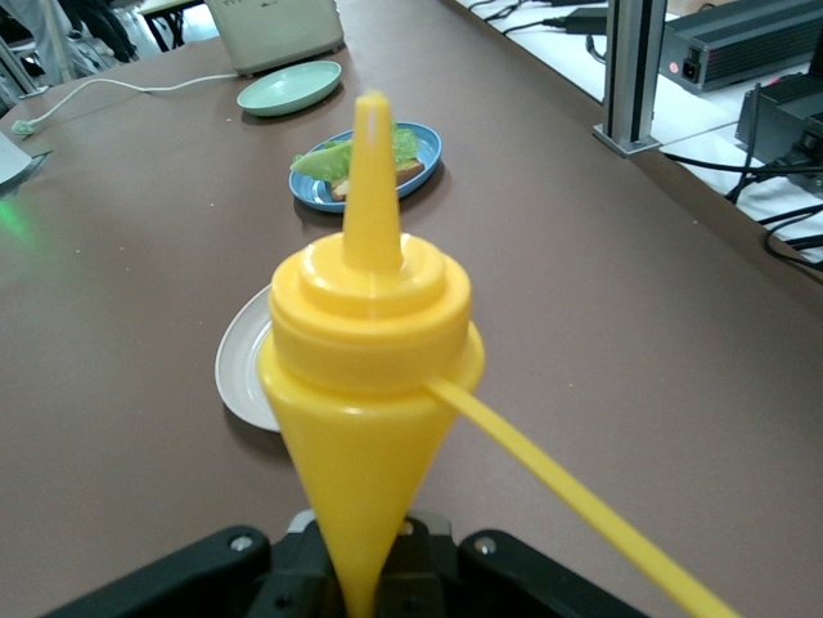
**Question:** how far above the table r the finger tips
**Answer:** I'd estimate 6.2 inches.

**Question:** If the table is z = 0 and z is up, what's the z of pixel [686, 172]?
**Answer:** It's 0.0 inches up.

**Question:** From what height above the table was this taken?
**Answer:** The camera is at 12.2 inches.

